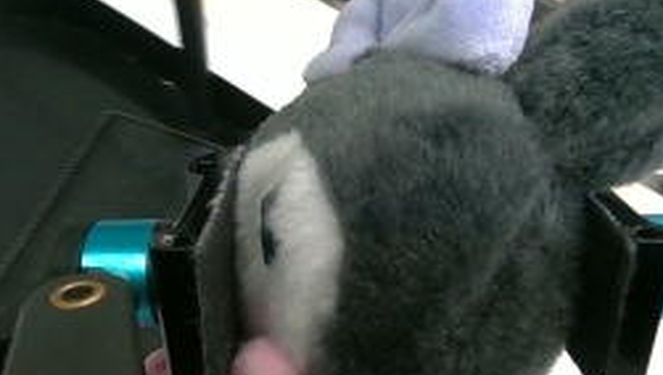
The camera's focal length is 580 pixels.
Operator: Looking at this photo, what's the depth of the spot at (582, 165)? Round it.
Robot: Maybe 9 centimetres.
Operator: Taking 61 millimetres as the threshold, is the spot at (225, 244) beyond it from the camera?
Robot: yes
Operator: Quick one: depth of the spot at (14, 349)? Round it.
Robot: Close to 6 centimetres.
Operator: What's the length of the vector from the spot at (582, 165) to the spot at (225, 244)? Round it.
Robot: Roughly 6 centimetres in a straight line.
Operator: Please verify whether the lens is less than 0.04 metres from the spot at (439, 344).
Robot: no
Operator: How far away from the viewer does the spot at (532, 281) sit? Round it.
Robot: That's 9 centimetres.
